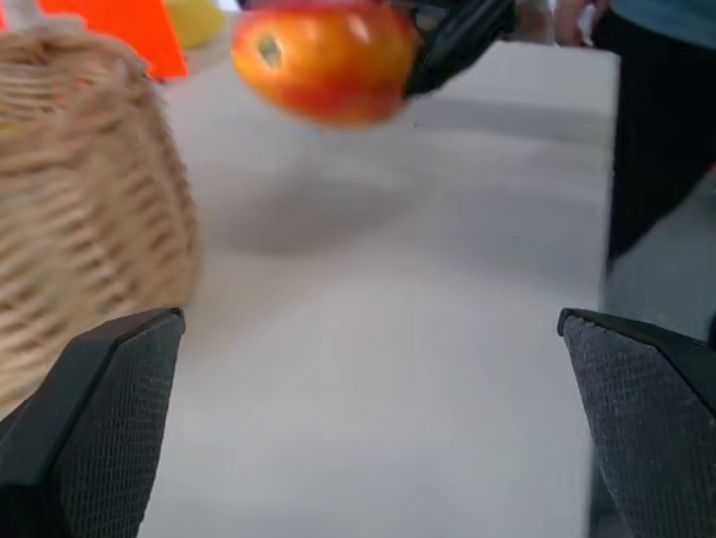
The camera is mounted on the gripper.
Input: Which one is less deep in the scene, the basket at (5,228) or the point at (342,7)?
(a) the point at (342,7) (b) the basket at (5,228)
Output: b
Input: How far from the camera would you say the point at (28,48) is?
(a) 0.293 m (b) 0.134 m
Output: a
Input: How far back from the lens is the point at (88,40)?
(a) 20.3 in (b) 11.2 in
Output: b
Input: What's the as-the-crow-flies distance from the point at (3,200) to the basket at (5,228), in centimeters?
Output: 0.9 cm.
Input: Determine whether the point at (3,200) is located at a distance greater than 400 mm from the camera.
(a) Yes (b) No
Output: b
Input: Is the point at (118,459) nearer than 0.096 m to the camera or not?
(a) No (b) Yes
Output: b
